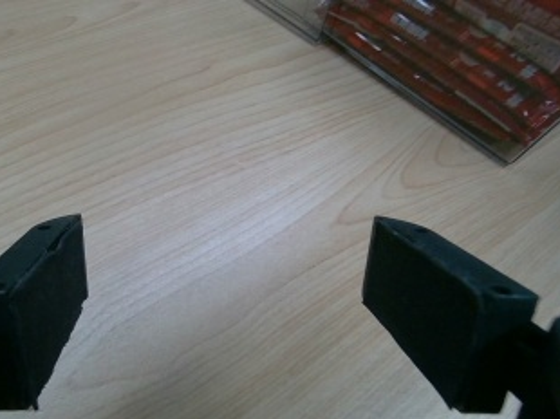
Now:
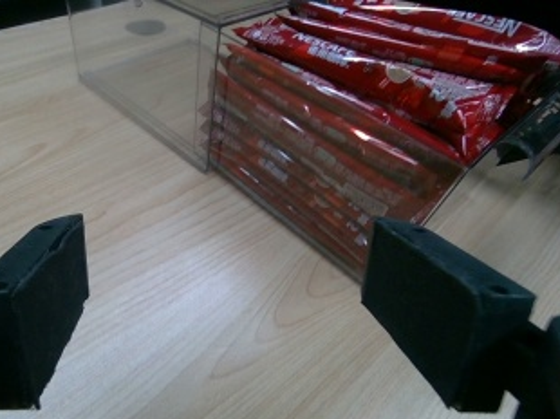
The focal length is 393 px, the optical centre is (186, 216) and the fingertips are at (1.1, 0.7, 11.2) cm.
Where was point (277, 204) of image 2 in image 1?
[401, 75]
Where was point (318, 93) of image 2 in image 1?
out of view
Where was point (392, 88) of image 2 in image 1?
out of view
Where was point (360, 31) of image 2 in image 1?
out of view
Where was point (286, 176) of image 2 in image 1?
[426, 32]
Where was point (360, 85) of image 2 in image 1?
out of view
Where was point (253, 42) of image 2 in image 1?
out of view
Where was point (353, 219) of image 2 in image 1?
[511, 74]
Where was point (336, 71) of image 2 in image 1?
out of view
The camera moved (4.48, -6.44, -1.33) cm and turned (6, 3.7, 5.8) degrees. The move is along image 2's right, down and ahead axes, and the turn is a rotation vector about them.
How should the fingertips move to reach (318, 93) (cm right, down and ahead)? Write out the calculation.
Match in image 1: out of view, so can't triangulate
Depth by eye ≈ 20.5 cm
Right of the camera = (x - centre x) · depth / focal length = (318 - 186) · 20.5 / 393 = 6.9 cm
Down from the camera = (y - centre y) · depth / focal length = (93 - 216) · 20.5 / 393 = -6.4 cm
Offset = (right, down, depth) - fingertips = (6.9, -6.4, 20.5) - (1.1, 0.7, 11.2) = (5.8, -7.1, 9.3) cm
Would the fingertips close on that exact spot? no
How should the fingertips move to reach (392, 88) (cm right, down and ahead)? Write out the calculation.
Match in image 1: out of view, so can't triangulate
Depth by eye ≈ 18.9 cm
Right of the camera ≈ 10.1 cm
Down from the camera ≈ -6.2 cm
Offset = (right, down, depth) - fingertips = (10.1, -6.2, 18.9) - (1.1, 0.7, 11.2) = (9.0, -6.9, 7.7) cm
Would the fingertips close on that exact spot? no
